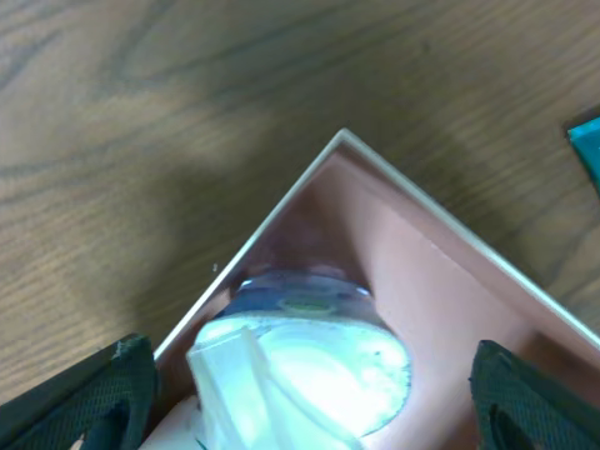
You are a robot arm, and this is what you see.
What is the depth value of pixel x=149, y=273? The depth of pixel x=149, y=273 is 24.7 cm.
I'd like the distance from the camera to pixel x=176, y=178. Relative to the camera, pixel x=176, y=178 sits at a depth of 24.4 cm.
what depth is pixel x=84, y=275 at In camera coordinates, pixel x=84, y=275 has a depth of 24.8 cm.
Say the depth of pixel x=36, y=28. The camera depth at pixel x=36, y=28 is 24.3 cm.
